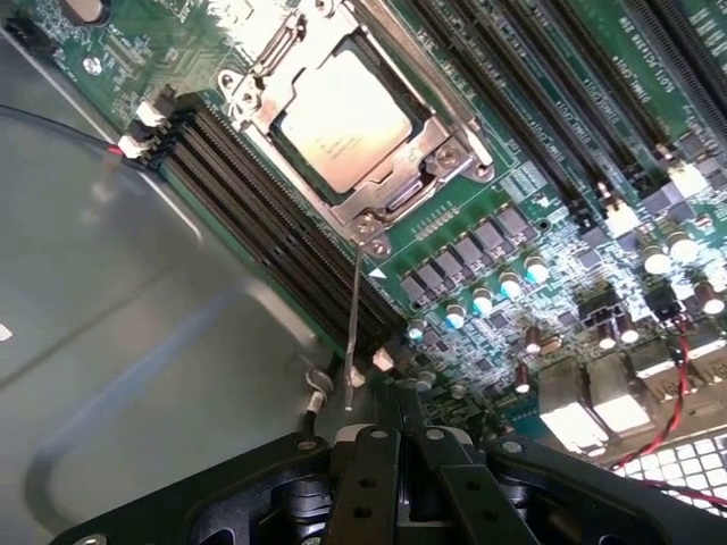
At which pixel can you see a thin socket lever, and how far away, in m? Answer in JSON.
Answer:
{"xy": [353, 324], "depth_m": 0.218}

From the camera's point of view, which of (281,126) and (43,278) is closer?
(43,278)

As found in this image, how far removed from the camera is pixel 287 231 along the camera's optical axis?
0.685 feet

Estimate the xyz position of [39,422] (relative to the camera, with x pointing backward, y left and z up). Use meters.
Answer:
(-0.136, 0.100, -0.045)

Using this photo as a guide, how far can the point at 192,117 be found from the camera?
0.641ft

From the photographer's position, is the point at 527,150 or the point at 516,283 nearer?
the point at 527,150

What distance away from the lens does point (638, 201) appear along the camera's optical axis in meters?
0.150

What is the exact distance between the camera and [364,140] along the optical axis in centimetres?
17.3

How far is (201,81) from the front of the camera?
191mm

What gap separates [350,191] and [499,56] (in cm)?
7.5

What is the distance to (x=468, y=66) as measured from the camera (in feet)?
0.503

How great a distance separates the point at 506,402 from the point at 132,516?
186 mm

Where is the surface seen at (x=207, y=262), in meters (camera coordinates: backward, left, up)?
(-0.217, 0.076, 0.007)

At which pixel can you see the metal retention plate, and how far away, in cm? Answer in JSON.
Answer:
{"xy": [256, 85], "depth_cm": 17.8}

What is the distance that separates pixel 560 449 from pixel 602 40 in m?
0.162

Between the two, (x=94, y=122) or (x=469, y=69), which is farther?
(x=94, y=122)

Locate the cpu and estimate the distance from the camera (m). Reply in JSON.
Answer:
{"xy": [343, 114], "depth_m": 0.170}

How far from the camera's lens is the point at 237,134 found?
0.646 ft

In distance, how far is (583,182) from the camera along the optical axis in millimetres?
160

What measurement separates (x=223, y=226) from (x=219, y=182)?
0.022 m
